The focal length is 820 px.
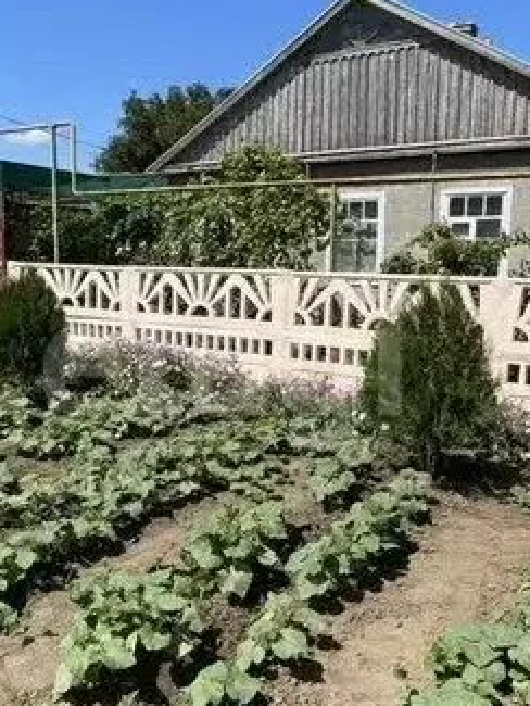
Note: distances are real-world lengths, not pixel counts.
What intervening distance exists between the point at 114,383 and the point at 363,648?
556 centimetres

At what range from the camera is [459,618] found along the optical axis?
341 centimetres

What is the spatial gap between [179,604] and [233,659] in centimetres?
29

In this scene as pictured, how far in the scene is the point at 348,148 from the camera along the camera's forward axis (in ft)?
49.7

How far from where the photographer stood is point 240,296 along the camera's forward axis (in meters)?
8.73

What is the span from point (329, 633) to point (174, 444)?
262 centimetres

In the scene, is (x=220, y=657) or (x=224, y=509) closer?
(x=220, y=657)

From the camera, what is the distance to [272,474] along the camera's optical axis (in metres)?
5.26

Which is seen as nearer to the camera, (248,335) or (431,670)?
(431,670)

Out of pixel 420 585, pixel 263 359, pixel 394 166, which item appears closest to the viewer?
pixel 420 585

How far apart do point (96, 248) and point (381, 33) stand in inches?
268

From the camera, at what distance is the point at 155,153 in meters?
42.9

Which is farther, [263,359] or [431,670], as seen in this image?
[263,359]

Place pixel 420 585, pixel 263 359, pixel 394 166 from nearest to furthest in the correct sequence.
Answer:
1. pixel 420 585
2. pixel 263 359
3. pixel 394 166

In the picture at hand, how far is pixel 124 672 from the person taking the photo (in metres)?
2.84

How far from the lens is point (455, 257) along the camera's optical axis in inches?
459

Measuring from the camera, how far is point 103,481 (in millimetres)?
4890

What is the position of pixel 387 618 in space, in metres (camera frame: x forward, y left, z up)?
(3.44, -0.51, -1.12)

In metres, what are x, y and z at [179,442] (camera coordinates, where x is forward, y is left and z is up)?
(5.76, 0.62, -0.64)

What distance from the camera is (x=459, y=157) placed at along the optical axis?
45.7ft

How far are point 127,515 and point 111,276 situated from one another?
19.7 ft

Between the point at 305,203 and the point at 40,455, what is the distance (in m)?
6.59

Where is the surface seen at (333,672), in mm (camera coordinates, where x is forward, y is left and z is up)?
(2995, -248, -1178)
